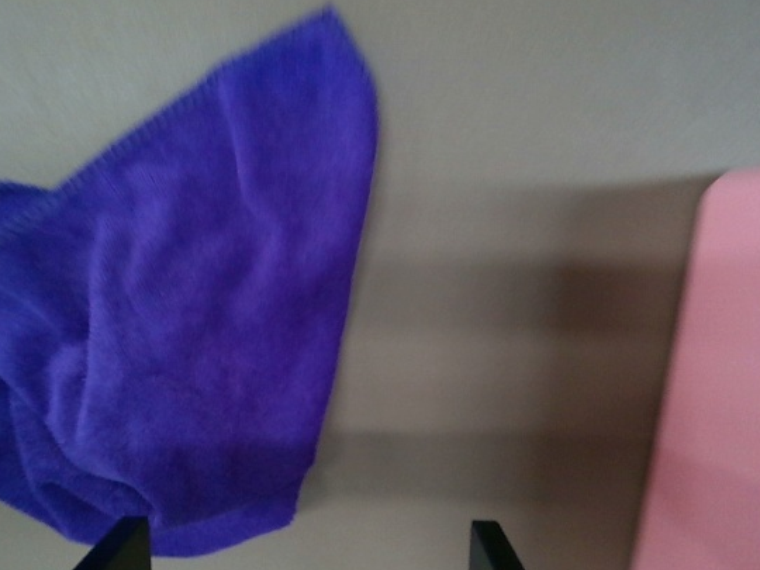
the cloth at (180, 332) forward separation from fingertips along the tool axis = 0.051 m
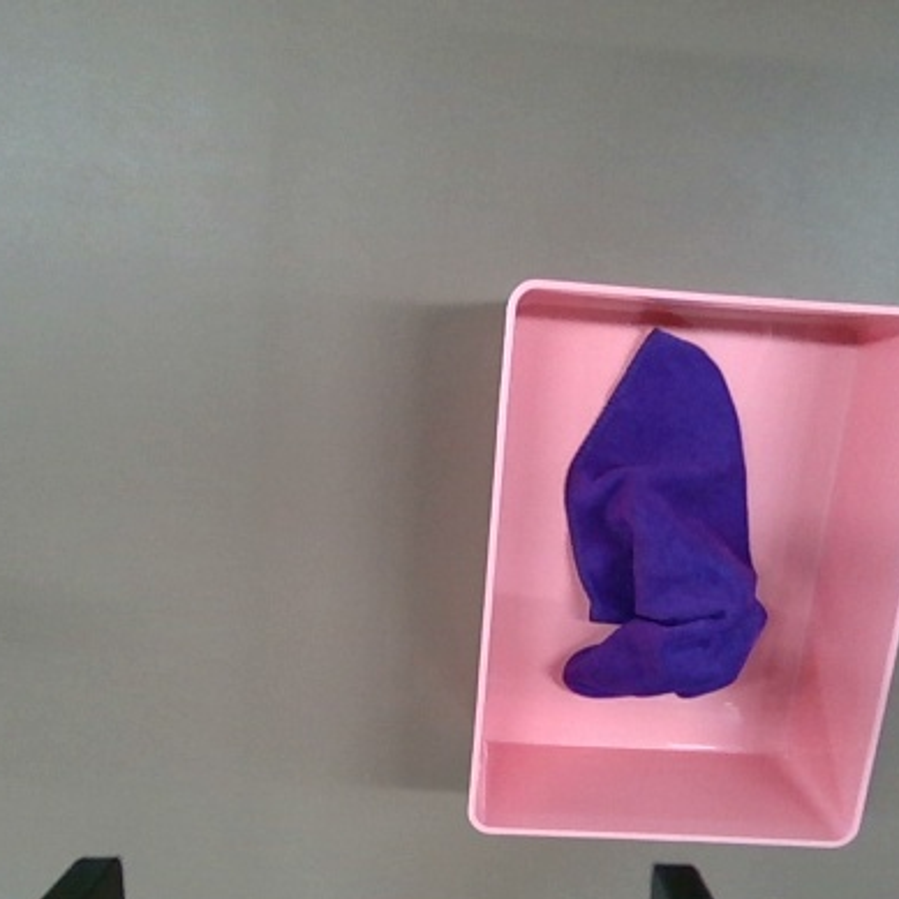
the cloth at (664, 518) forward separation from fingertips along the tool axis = 0.393 m
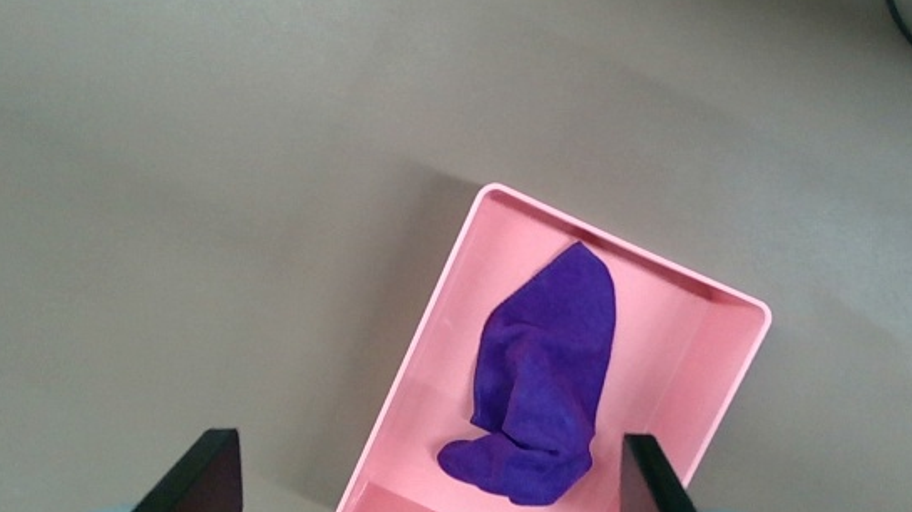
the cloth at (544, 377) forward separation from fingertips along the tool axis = 0.375 m
